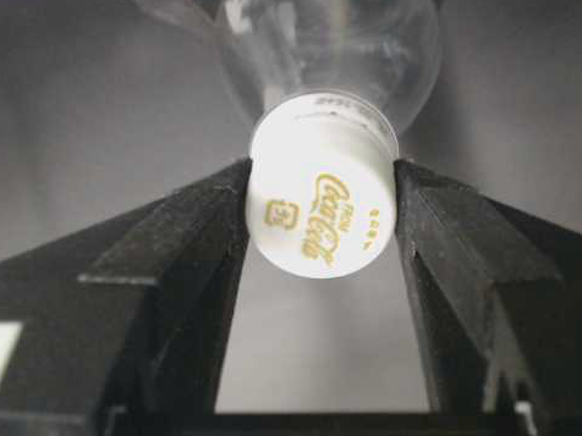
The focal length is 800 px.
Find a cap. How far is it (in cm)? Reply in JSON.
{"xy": [324, 149], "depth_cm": 15.2}
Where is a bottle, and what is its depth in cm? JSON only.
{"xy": [327, 20], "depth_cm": 21.5}
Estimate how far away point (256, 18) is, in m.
0.222
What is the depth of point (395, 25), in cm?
21.9
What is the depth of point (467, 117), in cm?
35.1
